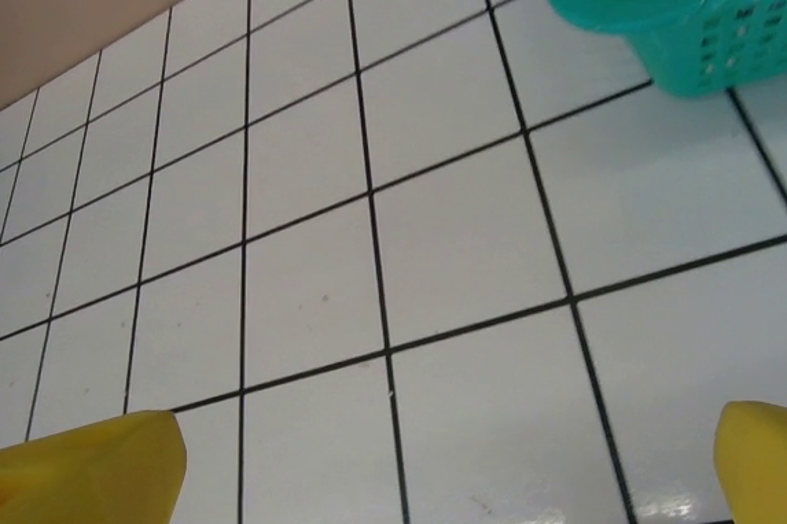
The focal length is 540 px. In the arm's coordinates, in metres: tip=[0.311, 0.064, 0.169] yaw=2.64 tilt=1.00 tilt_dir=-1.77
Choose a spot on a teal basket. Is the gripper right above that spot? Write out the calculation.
Teal basket: pixel (683, 41)
Going straight down, the gripper lands at: (608, 476)
Error right in the image ≈ 0.062 m
Error up in the image ≈ 0.147 m
Image right, in the arm's axes = (cos(yaw), sin(yaw)) = (cos(2.64), sin(2.64)) = (-0.877, 0.481)
Image up, in the arm's axes = (-sin(yaw), cos(yaw)) = (-0.481, -0.877)
Move = error right * image right + error up * image up = 0.062 * (-0.877, 0.481) + 0.147 * (-0.481, -0.877) = (-0.125, -0.099) m
Target = tip + move = (0.311, 0.064) + (-0.125, -0.099) = (0.186, -0.035) m
Length of the move = sqrt((-0.125)^2 + (-0.099)^2) = 0.159 m
Lined up (within 0.02 m)? 0.159 >= 0.02, so no
